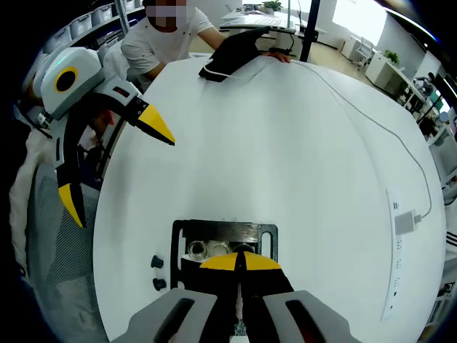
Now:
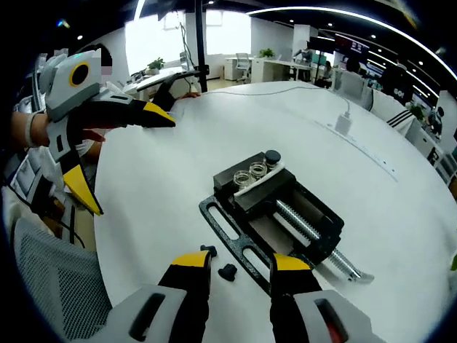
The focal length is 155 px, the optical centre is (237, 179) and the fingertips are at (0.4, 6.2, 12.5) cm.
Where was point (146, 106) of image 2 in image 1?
[143, 114]
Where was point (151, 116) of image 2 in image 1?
[147, 127]
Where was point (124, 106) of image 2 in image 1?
[120, 106]
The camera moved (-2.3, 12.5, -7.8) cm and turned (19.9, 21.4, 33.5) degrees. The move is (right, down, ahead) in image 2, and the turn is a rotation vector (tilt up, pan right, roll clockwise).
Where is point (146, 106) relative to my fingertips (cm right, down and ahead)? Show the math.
In image 1: (143, 114)
Lens distortion: too large to triangulate
Depth by eye ≈ 15.0 cm
Right of the camera ≈ -11.1 cm
Down from the camera ≈ -8.9 cm
From the fingertips = (right, down, depth) - fingertips = (-11.1, -8.9, 15.0) - (0.4, 6.2, 12.5) = (-11.5, -15.1, 2.5) cm
If I closed now, would that point be between the fingertips? no
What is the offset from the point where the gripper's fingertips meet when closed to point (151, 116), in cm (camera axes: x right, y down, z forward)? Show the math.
In image 1: (147, 127)
Lens distortion: too large to triangulate
Depth by eye ≈ 15.4 cm
Right of the camera ≈ -10.3 cm
Down from the camera ≈ -7.6 cm
From the fingertips = (right, down, depth) - fingertips = (-10.3, -7.6, 15.4) - (0.4, 6.2, 12.5) = (-10.7, -13.8, 2.9) cm
If I closed now, would that point be between the fingertips? no
